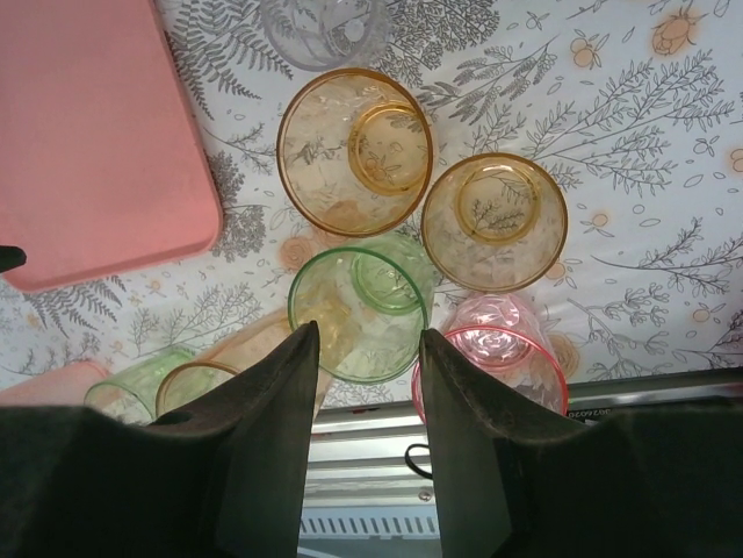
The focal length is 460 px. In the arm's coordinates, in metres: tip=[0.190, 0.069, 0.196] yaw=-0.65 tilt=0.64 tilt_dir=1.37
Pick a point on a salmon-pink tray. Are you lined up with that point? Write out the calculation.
Salmon-pink tray: at (107, 188)
Spot straight below the gripper: (433, 254)
Gap right in the image ~ -0.293 m
Gap up in the image ~ 0.018 m
Image right, in the arm's axes = (cos(yaw), sin(yaw)) = (cos(-0.65), sin(-0.65)) = (0.796, -0.605)
Image up, in the arm's axes = (-sin(yaw), cos(yaw)) = (0.605, 0.796)
Move = gap right * image right + gap up * image up = -0.293 * (0.796, -0.605) + 0.018 * (0.605, 0.796) = (-0.222, 0.192) m
Target = tip + move = (0.190, 0.069) + (-0.222, 0.192) = (-0.032, 0.261) m
Distance to move = sqrt((-0.222)**2 + 0.192**2) = 0.294 m
Lined up (within 0.02 m)? 0.294 >= 0.02, so no
